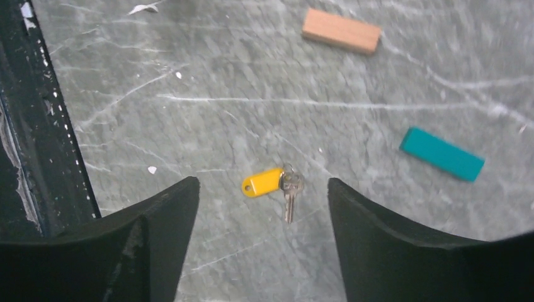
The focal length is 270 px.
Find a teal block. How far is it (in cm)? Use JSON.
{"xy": [442, 154], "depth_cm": 26.5}
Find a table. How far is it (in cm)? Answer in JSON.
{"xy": [157, 95], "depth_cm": 29.7}
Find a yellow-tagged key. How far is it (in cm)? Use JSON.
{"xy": [274, 185], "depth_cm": 28.4}
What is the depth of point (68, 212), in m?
0.301
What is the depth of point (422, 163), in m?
0.278
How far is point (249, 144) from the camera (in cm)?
29.0
